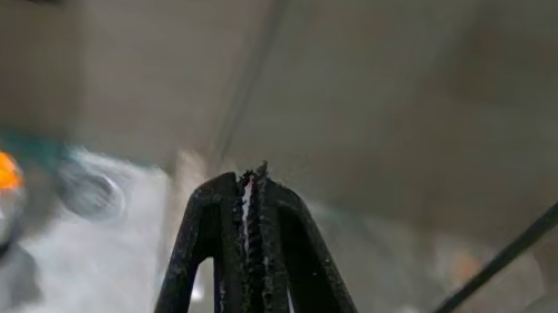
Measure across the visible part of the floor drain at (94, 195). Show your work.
Real size ~ 9.5 cm
Endpoints: (61, 180), (120, 208)
Size in pixels = sqrt((120 - 61)**2 + (208 - 180)**2) = 65 px
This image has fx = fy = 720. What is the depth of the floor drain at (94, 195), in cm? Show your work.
Distance = focal length * real size / size in pixels = 720 * 9.5 / 65 = 105.2 cm
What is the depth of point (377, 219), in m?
1.10
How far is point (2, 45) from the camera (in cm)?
91.9
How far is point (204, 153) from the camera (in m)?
1.04
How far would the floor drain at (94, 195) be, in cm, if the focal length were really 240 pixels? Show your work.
Distance = focal length * real size / size in pixels = 240 * 9.5 / 65 = 35.1 cm
